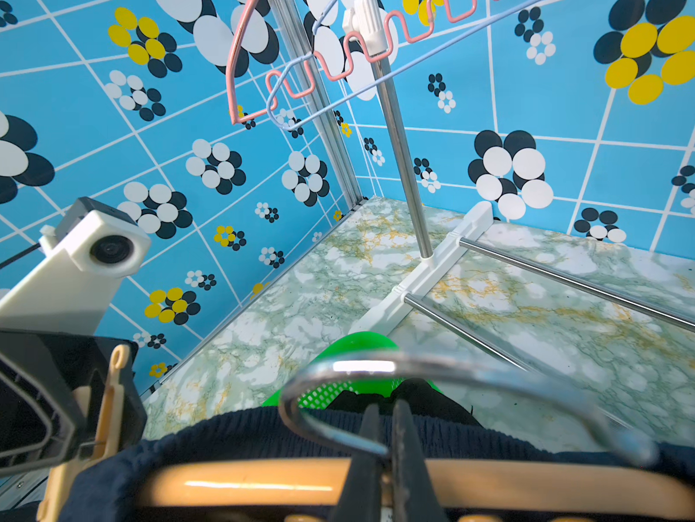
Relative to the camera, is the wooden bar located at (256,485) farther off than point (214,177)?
no
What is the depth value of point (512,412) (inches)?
14 in
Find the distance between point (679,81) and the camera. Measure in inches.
12 in
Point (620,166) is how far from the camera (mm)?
392 mm
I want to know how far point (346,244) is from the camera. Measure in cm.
73 cm
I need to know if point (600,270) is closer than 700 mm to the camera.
yes
